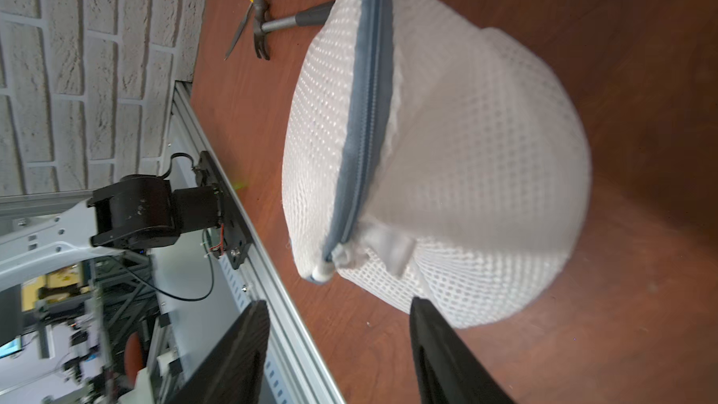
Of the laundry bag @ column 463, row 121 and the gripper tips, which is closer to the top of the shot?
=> the laundry bag @ column 463, row 121
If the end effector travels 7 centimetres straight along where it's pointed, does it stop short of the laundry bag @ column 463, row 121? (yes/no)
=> no
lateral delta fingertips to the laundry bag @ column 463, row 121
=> 43 millimetres right
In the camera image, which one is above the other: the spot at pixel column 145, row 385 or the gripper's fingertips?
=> the gripper's fingertips
